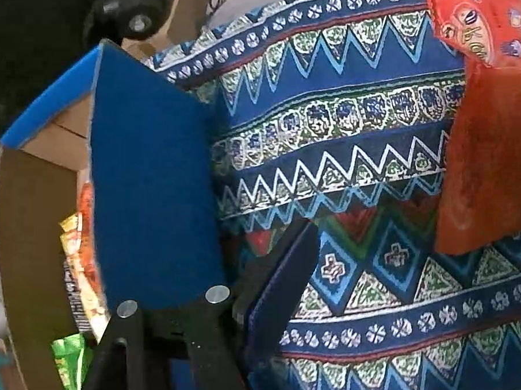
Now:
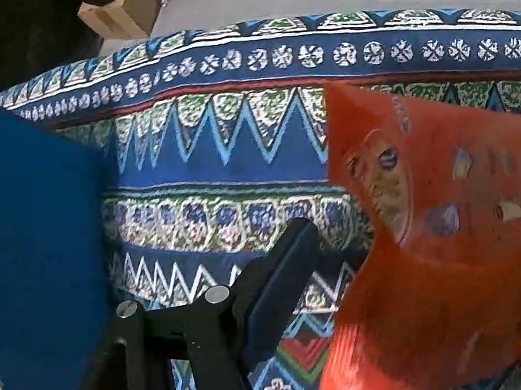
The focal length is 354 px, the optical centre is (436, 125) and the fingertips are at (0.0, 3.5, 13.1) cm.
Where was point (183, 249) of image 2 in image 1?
[308, 143]
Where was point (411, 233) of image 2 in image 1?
[494, 56]
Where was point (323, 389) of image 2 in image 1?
[439, 239]
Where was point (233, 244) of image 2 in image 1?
[352, 129]
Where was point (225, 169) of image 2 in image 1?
[340, 77]
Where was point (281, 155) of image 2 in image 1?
[383, 62]
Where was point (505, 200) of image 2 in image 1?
out of view
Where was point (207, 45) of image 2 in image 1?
out of view
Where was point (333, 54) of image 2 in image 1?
out of view
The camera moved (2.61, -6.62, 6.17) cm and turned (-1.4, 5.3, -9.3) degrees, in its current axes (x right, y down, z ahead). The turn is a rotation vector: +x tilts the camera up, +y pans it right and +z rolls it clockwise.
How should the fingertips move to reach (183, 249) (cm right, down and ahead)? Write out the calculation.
Match in image 1: (308, 143)
Lens distortion: too large to triangulate
Estimated depth ≈ 12.8 cm
Right of the camera ≈ -12.0 cm
Down from the camera ≈ 5.9 cm
Offset = (right, down, depth) − fingertips = (-12.0, 5.9, 12.8) − (0.0, 3.5, 13.1) = (-12.0, 2.4, -0.3) cm
If I closed now, would that point be between the fingertips? no
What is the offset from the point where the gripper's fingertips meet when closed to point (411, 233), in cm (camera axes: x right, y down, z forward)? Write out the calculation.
Match in image 1: (494, 56)
Lens distortion: small
Without the rotation = (494, 56) rotated by (1.4, -5.3, 9.3) degrees = (472, 55)
Shift in y = 55 − 233 = -178 px
Pixels from centre = 55 − 125 = -70 px
Depth = (focal length × move down − pixels from centre × move ahead) / shift = (354 × (-6.62) − (-70) × 6.17) / (-178) = (-2343.48 − (-431.9)) / (-178) = -1911.58 / (-178) = 10.7 cm
Right of the camera = (x − centre x) × depth / focal length = (411 − 436) × 10.7 / 354 = -0.8 cm
Down from the camera = (y − centre y) × depth / focal length = (233 − 125) × 10.7 / 354 = 3.3 cm
Offset = (right, down, depth) − fingertips = (-0.8, 3.3, 10.7) − (0.0, 3.5, 13.1) = (-0.8, -0.2, -2.4) cm
If I closed now, would that point be between the fingertips? yes
